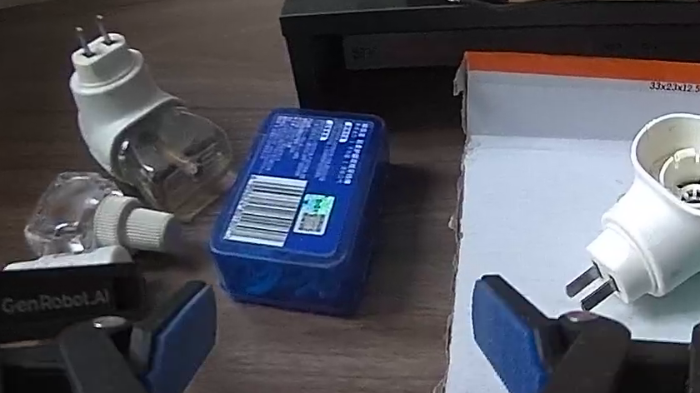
(1) Before I do anything, I need to know how wide the blue box at <291, 243> is. Use centimetres. Answer in a sentence.
Solution: It measures about 6.2 centimetres.
(2) The blue box at <291, 243> is how far from the camera, in centimetres? Tell me briefly.
Solution: Estimated at 23.8 centimetres.
